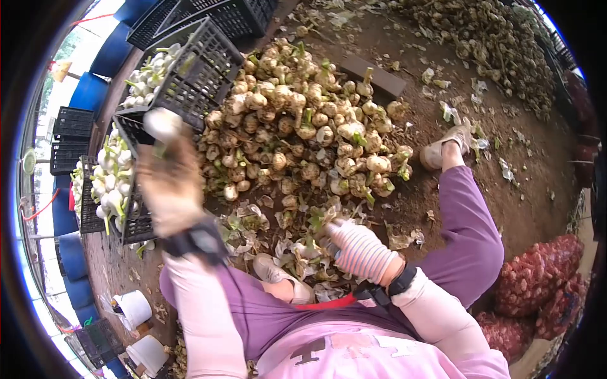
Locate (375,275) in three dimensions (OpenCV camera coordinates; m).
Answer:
(0.096, 0.116, 0.259)

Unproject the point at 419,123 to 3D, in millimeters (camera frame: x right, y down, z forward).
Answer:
(359, -243, 529)

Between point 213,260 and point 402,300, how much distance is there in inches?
10.77

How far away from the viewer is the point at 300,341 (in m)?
0.25

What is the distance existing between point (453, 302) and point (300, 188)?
19.27 inches

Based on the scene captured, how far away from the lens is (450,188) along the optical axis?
37.1 cm

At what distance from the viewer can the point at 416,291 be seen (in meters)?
0.23

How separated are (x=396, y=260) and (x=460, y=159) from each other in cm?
37.0

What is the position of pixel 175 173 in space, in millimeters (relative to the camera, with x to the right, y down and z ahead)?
(-189, -34, 224)

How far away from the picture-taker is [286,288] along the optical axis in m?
0.51

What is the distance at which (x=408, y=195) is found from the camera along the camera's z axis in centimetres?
55.2

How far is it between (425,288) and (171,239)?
0.35 m

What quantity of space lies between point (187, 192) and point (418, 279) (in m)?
0.35

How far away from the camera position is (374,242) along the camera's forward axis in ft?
0.95

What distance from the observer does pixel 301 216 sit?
0.60 metres

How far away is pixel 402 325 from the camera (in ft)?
0.89

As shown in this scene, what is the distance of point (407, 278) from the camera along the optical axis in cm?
23.7

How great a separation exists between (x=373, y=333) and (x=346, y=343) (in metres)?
0.06
